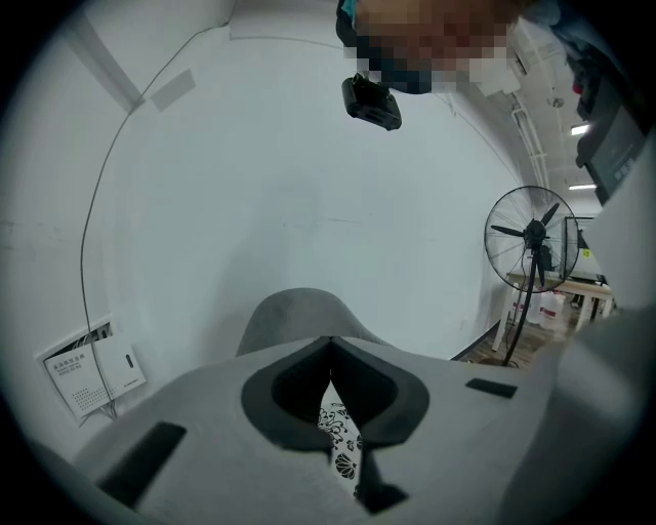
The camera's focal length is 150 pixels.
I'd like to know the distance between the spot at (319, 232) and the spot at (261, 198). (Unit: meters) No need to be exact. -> roughly 0.23 m
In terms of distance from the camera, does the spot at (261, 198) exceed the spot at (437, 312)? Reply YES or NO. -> NO
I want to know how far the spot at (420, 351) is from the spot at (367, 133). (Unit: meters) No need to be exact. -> roughly 1.21 m
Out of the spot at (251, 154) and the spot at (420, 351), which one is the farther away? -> the spot at (420, 351)
